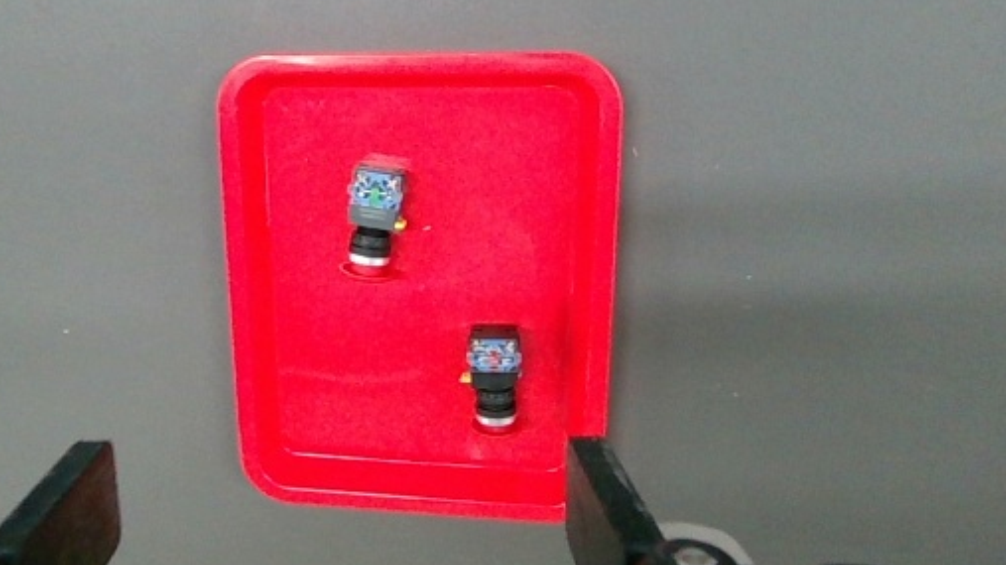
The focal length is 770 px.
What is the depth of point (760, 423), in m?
0.54
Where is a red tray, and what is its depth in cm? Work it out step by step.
Location: (354, 403)
Opposite edges: (419, 54), (419, 510)
Size in pixels = 510 - 54 = 456 px
Real size ≈ 33.0 cm
Distance = focal length × real size / size in pixels = 770 × 33.0 / 456 = 55.7 cm
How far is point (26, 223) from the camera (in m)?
0.59
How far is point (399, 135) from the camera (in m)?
0.53
